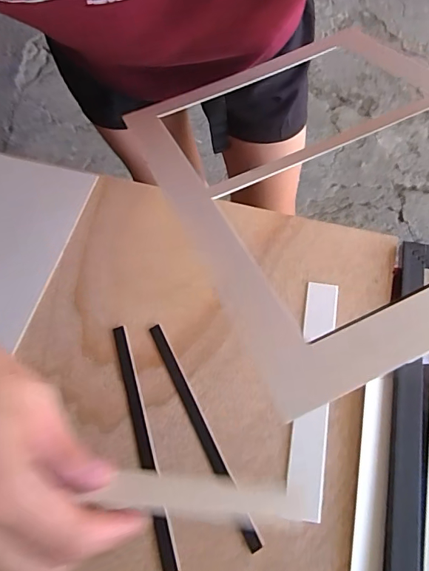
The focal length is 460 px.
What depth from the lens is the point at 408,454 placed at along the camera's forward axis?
13.01 inches

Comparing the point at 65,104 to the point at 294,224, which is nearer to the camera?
the point at 294,224

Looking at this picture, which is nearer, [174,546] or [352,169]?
[174,546]

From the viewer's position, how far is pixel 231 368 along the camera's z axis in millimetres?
370

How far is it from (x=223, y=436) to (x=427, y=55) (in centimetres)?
165.8

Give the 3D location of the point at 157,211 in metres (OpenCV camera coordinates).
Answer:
(-0.051, -0.070, 0.426)

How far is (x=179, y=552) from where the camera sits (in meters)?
0.330

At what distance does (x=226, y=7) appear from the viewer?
0.310m

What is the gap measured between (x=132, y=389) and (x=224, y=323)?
86 mm

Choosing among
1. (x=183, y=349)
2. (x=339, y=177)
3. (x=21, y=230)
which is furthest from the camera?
(x=339, y=177)

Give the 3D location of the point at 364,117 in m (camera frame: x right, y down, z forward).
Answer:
(0.480, -0.545, 1.381)

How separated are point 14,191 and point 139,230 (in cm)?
11.3

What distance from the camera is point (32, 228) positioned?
41.9cm

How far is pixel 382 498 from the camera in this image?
0.331 m

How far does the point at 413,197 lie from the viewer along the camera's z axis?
1235 mm

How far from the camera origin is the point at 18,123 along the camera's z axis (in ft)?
4.866

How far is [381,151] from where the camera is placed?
1.291 metres

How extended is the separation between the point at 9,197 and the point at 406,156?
47.36 inches

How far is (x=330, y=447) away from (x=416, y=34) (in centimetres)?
171.0

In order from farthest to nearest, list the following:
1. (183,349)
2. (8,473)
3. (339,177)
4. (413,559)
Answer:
(339,177)
(183,349)
(413,559)
(8,473)

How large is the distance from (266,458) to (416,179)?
1.167 metres

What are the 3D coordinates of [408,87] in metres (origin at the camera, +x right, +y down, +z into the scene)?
(0.632, -0.650, 1.376)

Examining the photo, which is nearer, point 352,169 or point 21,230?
point 21,230
